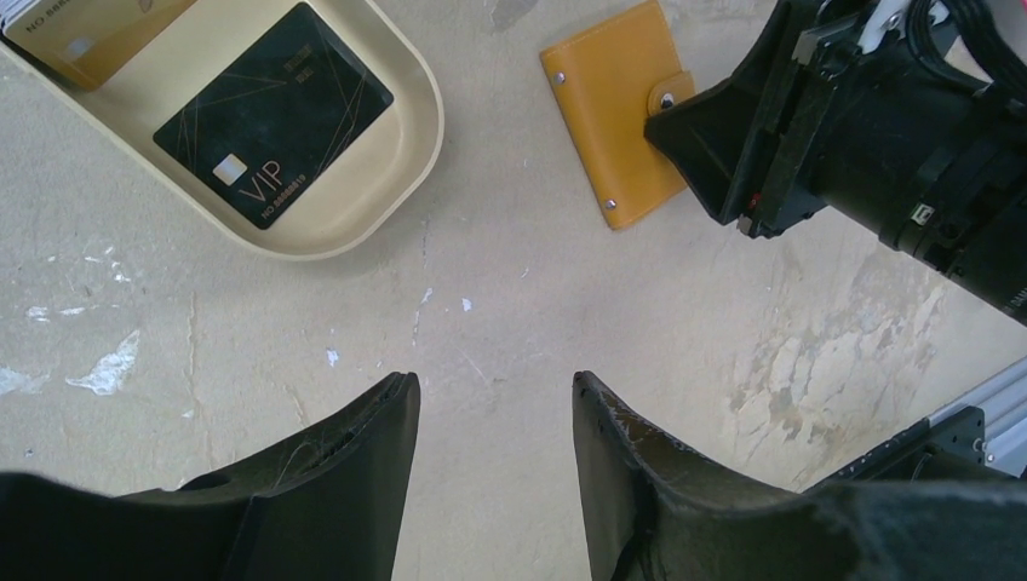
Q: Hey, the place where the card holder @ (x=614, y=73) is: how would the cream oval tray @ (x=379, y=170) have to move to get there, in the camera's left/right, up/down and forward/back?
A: 0.117 m right / 0.059 m up / 0.029 m forward
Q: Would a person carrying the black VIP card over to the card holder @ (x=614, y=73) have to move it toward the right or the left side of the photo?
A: Right
